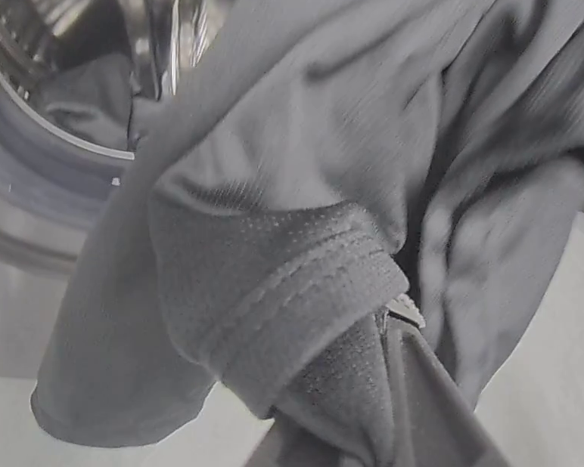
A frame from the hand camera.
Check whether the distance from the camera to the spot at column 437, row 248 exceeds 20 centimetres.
Nope
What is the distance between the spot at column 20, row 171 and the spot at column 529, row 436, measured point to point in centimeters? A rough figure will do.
approx 91 centimetres
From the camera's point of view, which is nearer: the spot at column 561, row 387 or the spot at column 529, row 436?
Should be the spot at column 529, row 436.
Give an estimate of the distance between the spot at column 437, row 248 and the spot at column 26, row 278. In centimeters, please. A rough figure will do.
It's about 37 centimetres.
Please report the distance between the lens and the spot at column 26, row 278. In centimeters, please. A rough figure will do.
I'd say 34 centimetres.
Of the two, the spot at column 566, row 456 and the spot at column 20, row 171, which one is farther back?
the spot at column 566, row 456
